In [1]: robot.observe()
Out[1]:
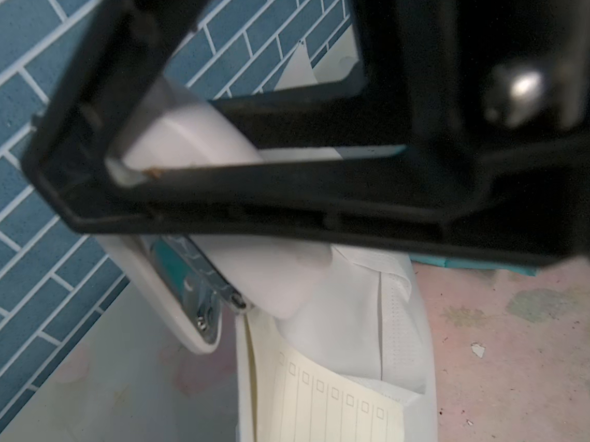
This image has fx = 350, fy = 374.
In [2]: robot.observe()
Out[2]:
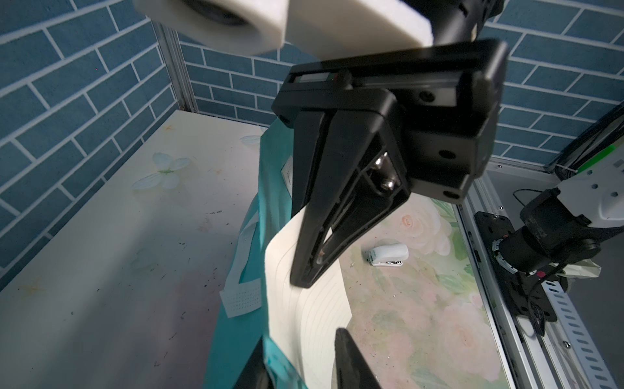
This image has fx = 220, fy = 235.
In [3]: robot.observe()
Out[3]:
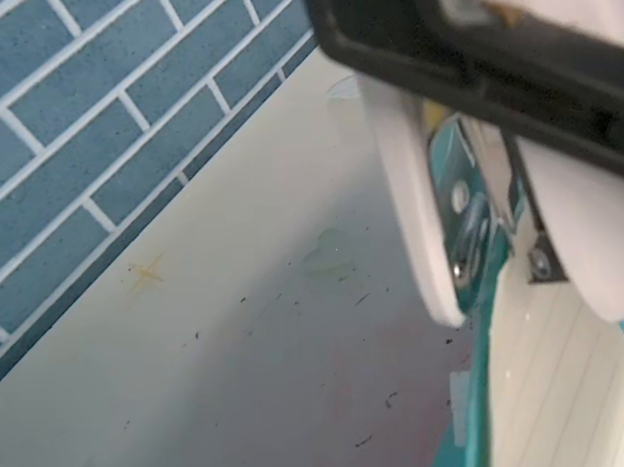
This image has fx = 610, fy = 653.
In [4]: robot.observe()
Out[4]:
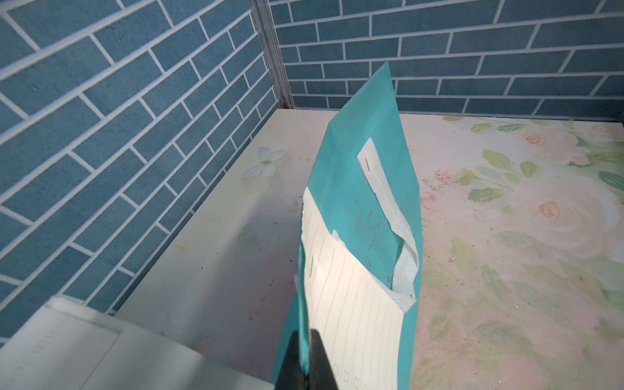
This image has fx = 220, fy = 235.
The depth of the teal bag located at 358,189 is 173mm.
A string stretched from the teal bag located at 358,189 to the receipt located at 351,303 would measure 81mm.
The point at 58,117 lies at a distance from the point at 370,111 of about 395mm.
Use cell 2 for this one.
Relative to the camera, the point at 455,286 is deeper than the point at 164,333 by 82mm.
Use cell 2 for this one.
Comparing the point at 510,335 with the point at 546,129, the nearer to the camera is the point at 510,335.
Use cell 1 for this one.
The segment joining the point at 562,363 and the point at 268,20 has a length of 547mm.
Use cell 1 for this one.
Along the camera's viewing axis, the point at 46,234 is 371mm out.
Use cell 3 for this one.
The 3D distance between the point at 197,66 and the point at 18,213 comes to 159mm.
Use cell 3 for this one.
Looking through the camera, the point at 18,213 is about 467mm away.
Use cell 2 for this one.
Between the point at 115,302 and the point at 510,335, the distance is 586mm.
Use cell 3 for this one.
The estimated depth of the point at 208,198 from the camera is 507mm.
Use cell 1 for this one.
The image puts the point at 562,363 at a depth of 298mm.
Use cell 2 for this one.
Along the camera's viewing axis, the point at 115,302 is 304mm out.
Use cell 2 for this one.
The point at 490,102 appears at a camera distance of 72mm.
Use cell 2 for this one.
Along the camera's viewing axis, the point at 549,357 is 327mm out.
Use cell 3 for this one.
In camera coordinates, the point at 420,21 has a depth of 64mm.
